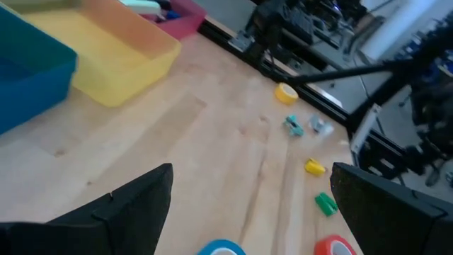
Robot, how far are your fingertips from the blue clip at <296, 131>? around 0.433 m
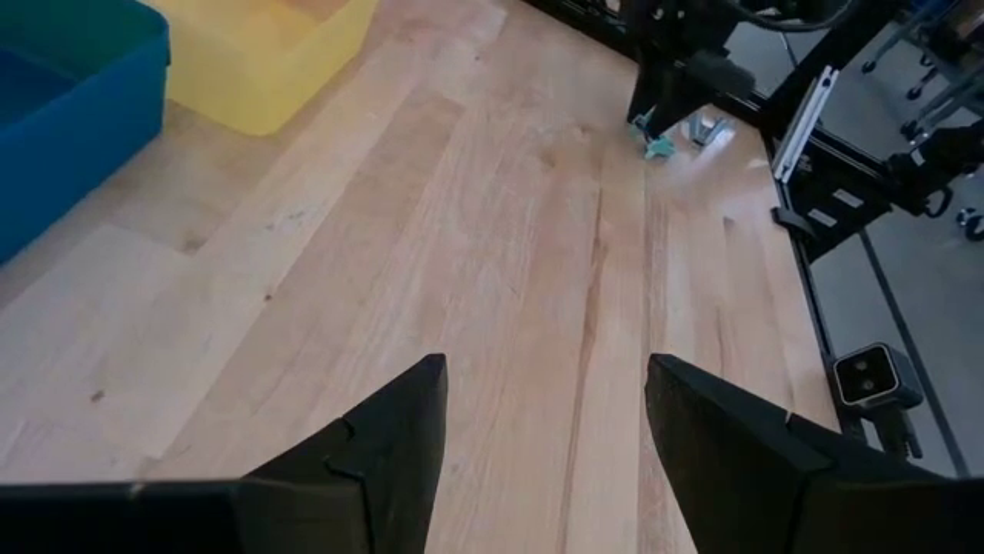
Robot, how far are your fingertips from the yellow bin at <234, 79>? around 0.284 m
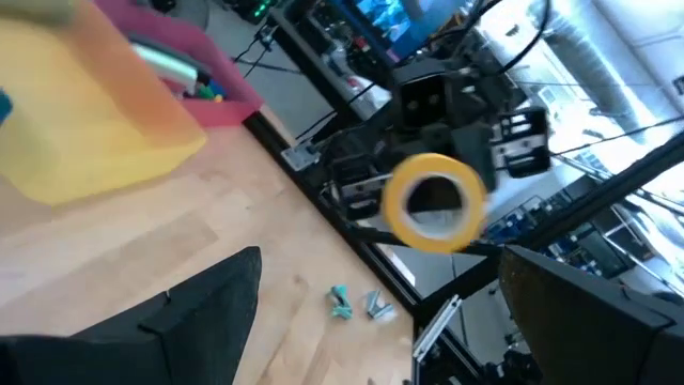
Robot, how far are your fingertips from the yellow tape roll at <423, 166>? around 0.109 m
